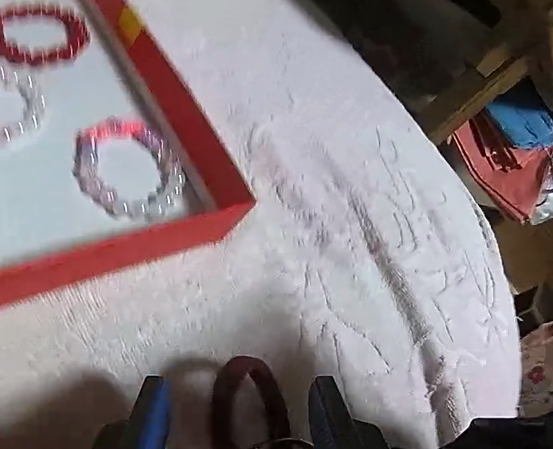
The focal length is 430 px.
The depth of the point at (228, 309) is 173 millimetres.
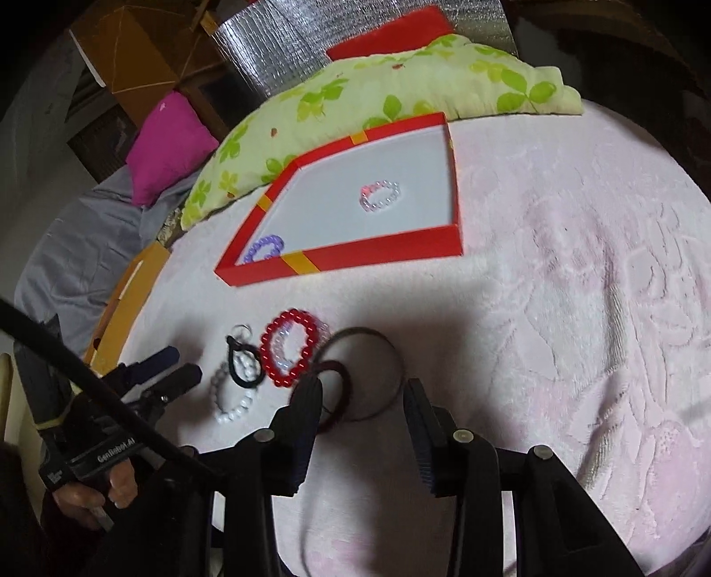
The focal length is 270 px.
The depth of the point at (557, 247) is 161 millimetres.
